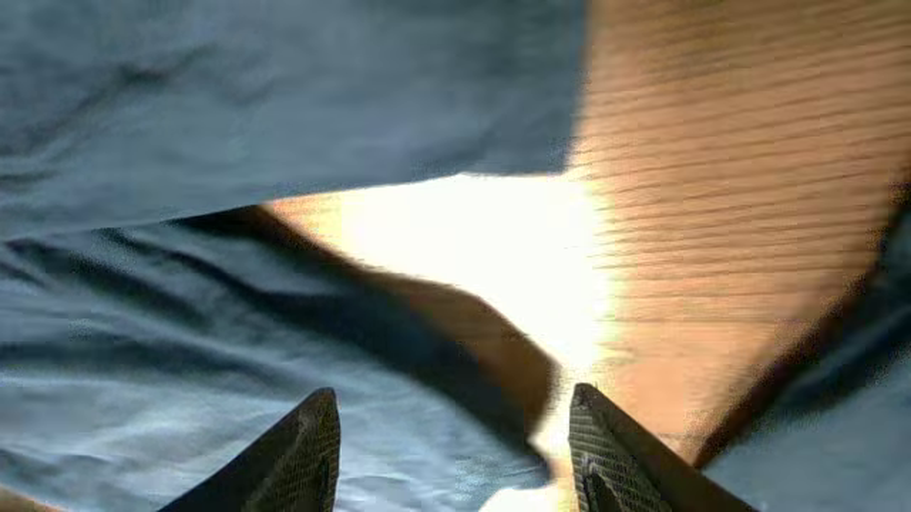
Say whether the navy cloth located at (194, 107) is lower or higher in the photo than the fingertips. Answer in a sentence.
The navy cloth located at (194, 107) is higher in the photo.

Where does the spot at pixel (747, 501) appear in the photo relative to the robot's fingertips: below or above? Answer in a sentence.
In the photo, the spot at pixel (747, 501) is below the robot's fingertips.

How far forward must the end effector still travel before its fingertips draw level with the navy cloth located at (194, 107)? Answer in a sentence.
The navy cloth located at (194, 107) is 10.5 centimeters ahead.

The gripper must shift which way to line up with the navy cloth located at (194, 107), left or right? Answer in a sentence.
Pretty sure it's left.

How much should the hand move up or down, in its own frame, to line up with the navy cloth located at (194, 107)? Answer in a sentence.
I'd say 5.0 centimeters up.

